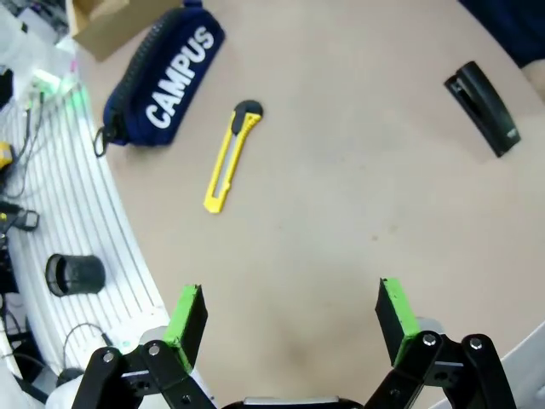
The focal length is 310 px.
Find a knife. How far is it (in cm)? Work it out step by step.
Location: (227, 159)
Edge pixels: (206, 209), (253, 100)
Apparent size = sqrt((253 - 206)^2 + (209 - 100)^2) = 119 px
Physical size ≈ 14.6 cm
Depth = focal length * physical size / apparent size = 310 * 14.6 / 119 = 38.0 cm
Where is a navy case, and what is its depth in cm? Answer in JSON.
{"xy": [161, 81], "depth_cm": 35.8}
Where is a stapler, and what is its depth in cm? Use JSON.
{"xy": [482, 108], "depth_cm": 29.3}
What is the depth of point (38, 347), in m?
0.550
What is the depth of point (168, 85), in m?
0.366
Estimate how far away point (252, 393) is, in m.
0.330
